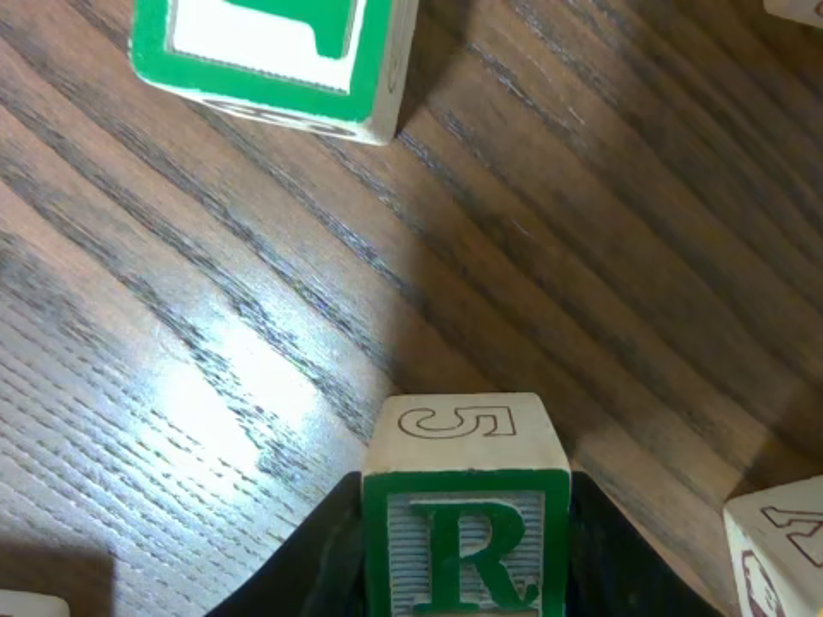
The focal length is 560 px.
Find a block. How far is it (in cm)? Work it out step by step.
Location: (465, 473)
Edges: (362, 505), (568, 505)
Apparent size = 568 - 362 = 206 px
Physical size: about 2.9 cm
Distance = focal length * physical size / apparent size = 560 * 2.9 / 206 = 7.9 cm
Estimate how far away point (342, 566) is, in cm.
7.3
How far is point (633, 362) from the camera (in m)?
0.107
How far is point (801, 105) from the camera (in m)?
0.098
